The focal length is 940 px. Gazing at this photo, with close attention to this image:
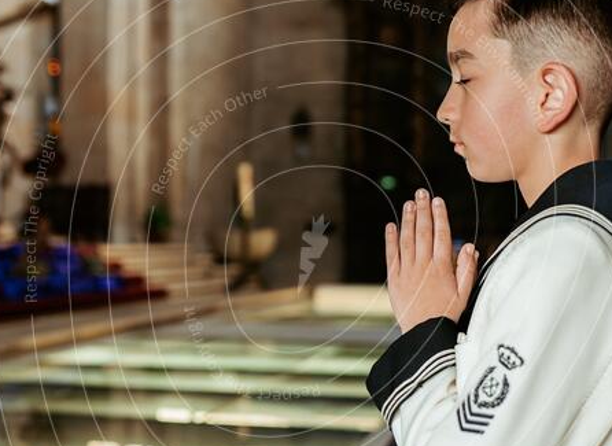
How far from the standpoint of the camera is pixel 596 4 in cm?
89

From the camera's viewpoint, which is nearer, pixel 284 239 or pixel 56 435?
pixel 56 435

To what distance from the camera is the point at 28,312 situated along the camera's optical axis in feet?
18.2

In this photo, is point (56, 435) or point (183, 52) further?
point (183, 52)

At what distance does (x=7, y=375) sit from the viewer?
14.2 ft

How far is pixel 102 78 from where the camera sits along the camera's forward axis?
24.3ft

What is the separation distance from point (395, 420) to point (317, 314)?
17.0 feet

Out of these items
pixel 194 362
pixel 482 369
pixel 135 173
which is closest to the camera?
pixel 482 369

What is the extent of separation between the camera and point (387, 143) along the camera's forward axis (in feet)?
27.4

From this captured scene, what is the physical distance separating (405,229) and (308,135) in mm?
7965

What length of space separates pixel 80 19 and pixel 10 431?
5234 millimetres

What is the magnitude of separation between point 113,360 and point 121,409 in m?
1.21

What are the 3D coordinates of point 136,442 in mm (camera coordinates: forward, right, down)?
(3056, -558, 722)

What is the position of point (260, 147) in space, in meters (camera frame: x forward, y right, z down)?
(8.89, -0.43, -0.70)

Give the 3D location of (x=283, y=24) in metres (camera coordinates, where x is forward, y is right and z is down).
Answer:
(8.90, -0.21, -1.84)

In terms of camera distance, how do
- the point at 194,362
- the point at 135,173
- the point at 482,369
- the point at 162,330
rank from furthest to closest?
1. the point at 135,173
2. the point at 162,330
3. the point at 194,362
4. the point at 482,369

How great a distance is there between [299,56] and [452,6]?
25.7ft

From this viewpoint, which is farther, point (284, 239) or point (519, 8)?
point (284, 239)

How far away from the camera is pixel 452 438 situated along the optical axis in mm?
729

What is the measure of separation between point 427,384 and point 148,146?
23.1ft

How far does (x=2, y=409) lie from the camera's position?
3672 millimetres

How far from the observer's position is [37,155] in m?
7.63

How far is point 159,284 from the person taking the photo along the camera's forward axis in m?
7.44
